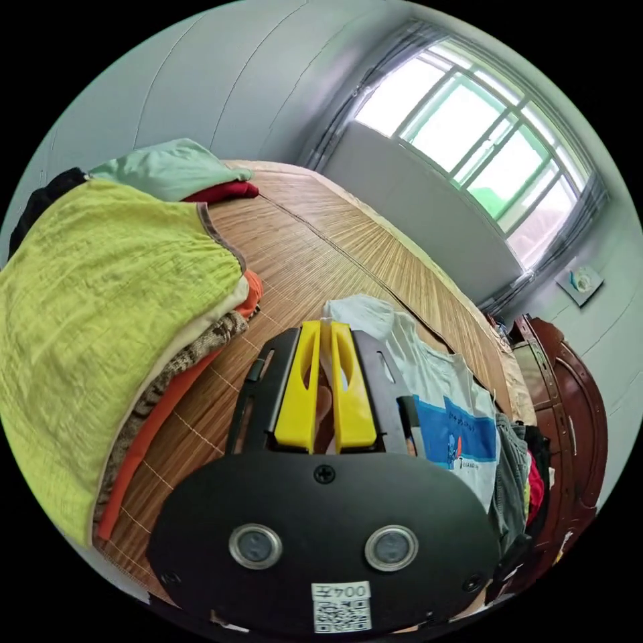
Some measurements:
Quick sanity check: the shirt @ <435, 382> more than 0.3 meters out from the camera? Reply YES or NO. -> YES
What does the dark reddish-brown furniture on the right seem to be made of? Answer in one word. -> Wood
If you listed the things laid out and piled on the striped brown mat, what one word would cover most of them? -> Clothes
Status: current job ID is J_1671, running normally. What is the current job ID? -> J_1671
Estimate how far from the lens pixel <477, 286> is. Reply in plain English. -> The depth is 2.33 meters.
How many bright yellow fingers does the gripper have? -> Two
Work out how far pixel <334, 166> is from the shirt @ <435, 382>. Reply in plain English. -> 3.10 meters or so.
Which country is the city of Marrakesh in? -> Morocco
